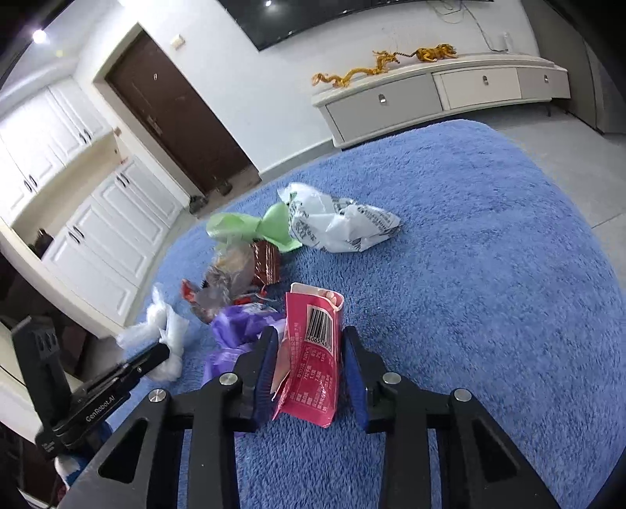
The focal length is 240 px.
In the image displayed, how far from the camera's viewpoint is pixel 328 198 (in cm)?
18.2

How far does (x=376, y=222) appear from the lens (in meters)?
0.162

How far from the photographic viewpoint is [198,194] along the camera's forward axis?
2338mm

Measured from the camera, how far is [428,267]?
147 millimetres

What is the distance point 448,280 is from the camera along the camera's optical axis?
0.133 meters

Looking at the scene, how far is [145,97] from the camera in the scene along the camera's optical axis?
1.454 metres

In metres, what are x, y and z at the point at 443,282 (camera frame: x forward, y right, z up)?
(0.135, 0.084, -0.007)

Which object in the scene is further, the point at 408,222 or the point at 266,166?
the point at 266,166

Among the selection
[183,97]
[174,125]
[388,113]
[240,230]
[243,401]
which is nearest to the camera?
[243,401]

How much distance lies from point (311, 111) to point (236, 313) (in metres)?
1.486

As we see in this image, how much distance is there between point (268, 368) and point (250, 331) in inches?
2.37

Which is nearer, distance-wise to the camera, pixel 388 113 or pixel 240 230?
pixel 240 230

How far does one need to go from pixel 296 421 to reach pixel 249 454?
0.147 feet

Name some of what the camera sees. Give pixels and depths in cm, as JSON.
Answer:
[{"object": "pink wrapper", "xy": [313, 352], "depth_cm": 10.7}, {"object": "purple bag", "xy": [243, 325], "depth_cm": 14.4}]

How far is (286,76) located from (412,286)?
4.866 feet

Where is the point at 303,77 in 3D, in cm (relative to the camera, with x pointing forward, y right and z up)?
(106.5, -3.8, 113.2)

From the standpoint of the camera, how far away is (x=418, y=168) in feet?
0.688

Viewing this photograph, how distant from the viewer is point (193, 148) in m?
1.968
